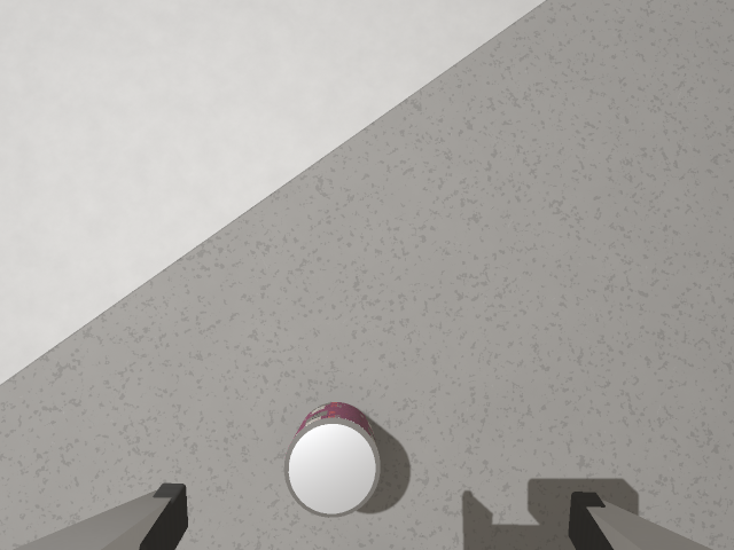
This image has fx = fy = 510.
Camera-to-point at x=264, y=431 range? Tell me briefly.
The point at x=264, y=431 sits 49.8 centimeters from the camera.

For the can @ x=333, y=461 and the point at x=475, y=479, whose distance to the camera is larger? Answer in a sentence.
Between the point at x=475, y=479 and the can @ x=333, y=461, the one that lies farther from the camera is the point at x=475, y=479.

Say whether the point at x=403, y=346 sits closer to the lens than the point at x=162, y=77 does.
Yes

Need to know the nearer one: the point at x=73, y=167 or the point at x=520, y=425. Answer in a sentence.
Of the point at x=73, y=167 and the point at x=520, y=425, nearest the camera position is the point at x=520, y=425.

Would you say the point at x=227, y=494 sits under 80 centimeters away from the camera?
Yes

